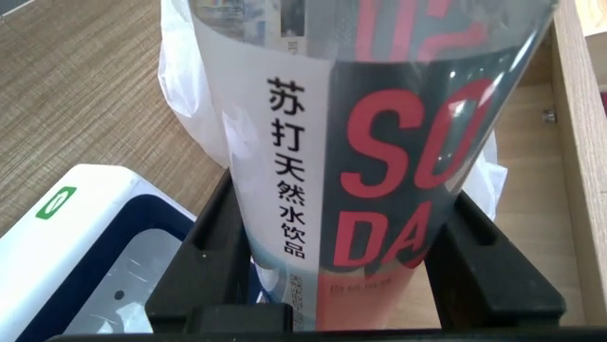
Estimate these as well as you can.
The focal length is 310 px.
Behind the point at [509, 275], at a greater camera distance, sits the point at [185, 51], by 116 millimetres.
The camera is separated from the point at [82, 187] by 184 millimetres.
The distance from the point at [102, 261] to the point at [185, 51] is 134 millimetres.
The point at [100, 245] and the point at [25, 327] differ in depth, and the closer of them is the point at [25, 327].
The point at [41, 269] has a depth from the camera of 157 millimetres.
